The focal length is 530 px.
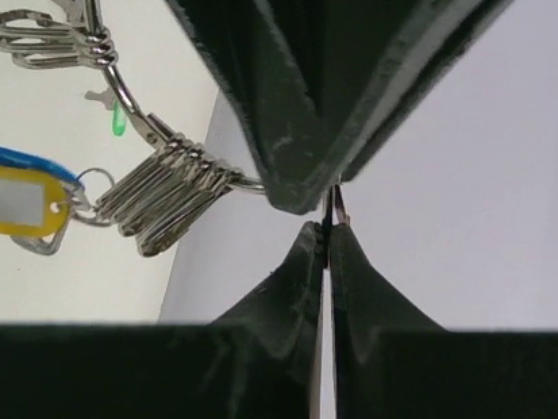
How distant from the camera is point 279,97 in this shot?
0.113m

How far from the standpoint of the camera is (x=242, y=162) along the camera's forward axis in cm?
80.9

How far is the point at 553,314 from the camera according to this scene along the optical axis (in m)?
0.670

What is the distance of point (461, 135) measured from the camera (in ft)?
2.412

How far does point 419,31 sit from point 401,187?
0.690 metres

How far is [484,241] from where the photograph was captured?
0.706 metres

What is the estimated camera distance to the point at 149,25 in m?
0.607

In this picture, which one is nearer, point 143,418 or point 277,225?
point 143,418

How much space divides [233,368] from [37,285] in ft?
1.782

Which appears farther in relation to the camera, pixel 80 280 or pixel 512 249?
pixel 512 249

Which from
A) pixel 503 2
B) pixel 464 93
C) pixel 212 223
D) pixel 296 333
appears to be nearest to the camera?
pixel 296 333

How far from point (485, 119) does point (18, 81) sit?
0.586 metres

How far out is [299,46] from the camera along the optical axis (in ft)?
0.325

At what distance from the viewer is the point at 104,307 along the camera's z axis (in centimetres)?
64.2

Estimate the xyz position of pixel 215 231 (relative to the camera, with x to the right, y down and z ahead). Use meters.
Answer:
(-0.093, 0.032, 0.805)

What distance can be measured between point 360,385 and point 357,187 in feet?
2.364

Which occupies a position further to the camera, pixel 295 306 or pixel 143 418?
pixel 295 306

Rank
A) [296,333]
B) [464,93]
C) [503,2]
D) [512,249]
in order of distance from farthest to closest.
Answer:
[464,93] > [512,249] > [503,2] > [296,333]

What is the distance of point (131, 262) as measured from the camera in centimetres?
67.7

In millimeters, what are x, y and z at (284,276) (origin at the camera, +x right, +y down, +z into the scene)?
(1, 13, 103)

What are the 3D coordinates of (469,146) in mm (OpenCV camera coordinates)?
(274, -90, 730)

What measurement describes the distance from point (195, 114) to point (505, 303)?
502mm

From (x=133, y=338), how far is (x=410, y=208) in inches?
28.68
